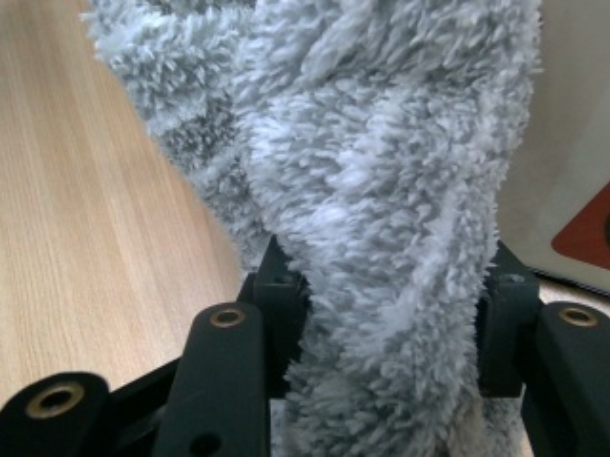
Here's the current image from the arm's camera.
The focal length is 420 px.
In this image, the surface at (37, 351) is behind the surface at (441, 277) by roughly 109 millimetres.
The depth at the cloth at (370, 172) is 73 millimetres.
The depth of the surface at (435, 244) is 72 millimetres.
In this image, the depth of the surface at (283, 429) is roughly 79 millimetres.
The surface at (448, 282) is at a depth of 72 millimetres.
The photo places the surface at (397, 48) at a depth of 70 millimetres.
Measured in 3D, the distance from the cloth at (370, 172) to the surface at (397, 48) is 22 millimetres.
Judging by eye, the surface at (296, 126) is 78 millimetres from the camera.
